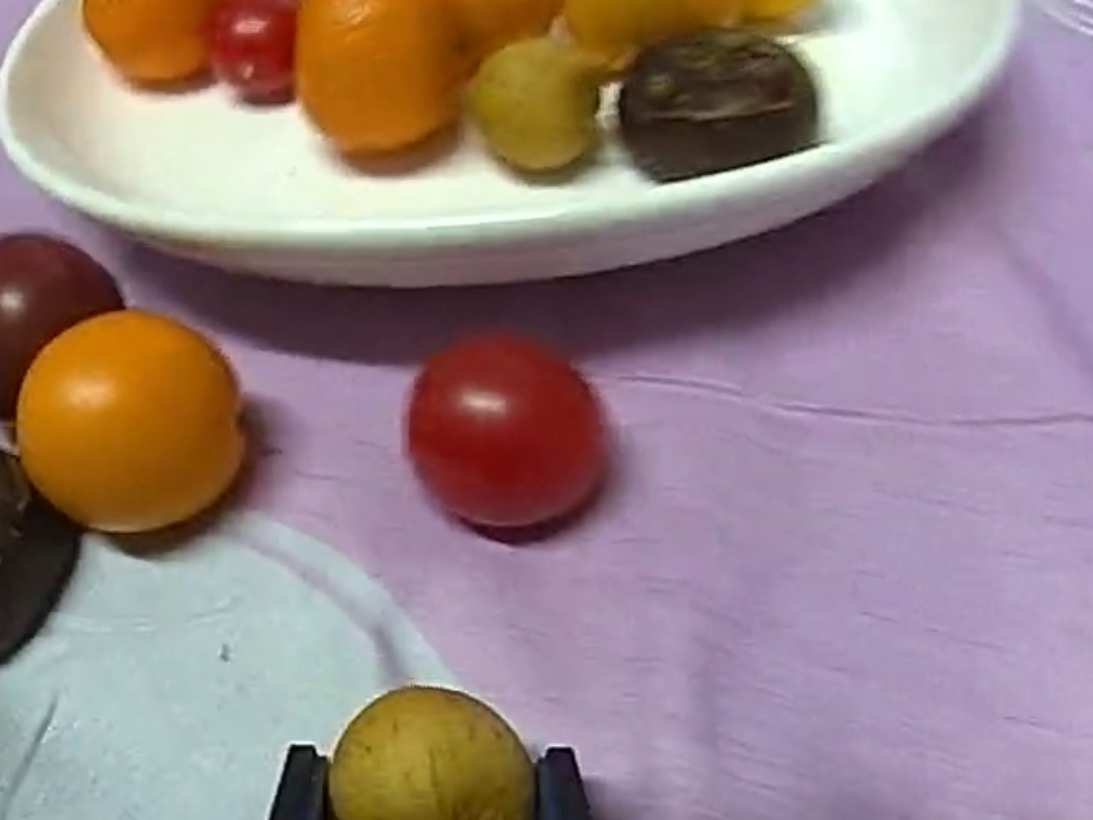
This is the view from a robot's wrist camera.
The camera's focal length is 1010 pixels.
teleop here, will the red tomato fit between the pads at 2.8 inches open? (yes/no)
yes
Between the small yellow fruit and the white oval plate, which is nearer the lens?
the small yellow fruit
